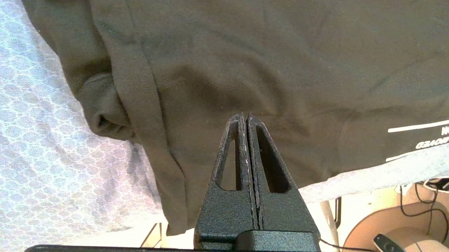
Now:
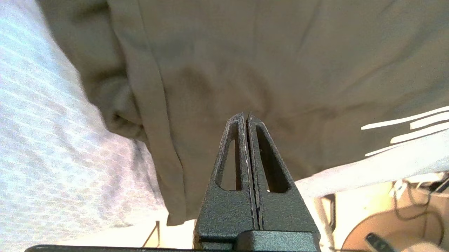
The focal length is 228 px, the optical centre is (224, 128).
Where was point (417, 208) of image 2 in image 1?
[423, 205]
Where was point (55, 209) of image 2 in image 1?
[44, 214]
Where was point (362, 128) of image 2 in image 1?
[385, 131]
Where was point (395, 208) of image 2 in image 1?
[401, 204]
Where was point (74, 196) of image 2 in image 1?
[65, 201]
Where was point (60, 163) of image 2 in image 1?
[47, 165]
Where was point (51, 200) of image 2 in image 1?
[40, 205]
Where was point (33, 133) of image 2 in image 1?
[13, 131]
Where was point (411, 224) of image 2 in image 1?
[416, 220]
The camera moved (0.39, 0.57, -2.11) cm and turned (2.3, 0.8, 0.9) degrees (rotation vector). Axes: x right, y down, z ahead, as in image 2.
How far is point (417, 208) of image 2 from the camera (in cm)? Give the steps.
Same point in image 1: (423, 205)
Lens distortion: small
With the camera's turn undone = (423, 205) rotated by (-2.3, -0.8, -0.9) degrees = (421, 211)
Shift in x = 421 − 417 = 4 px, too small to triangulate
Estimated depth ≈ 107.1 cm
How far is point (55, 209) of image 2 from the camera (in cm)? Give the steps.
Same point in image 1: (44, 214)
Lens distortion: small
With the camera's turn undone = (44, 214) rotated by (-2.3, -0.8, -0.9) degrees = (37, 229)
Shift in y = 229 − 209 = 20 px
Pixels from centre = 229 − 128 = 101 px
Depth = (focal length × move down − pixels from centre × move ahead) / shift = (228 × 0.57 − 101 × (-2.11)) / 20 = (129.96 − (-213.11)) / 20 = 343.07 / 20 = 17.2 cm
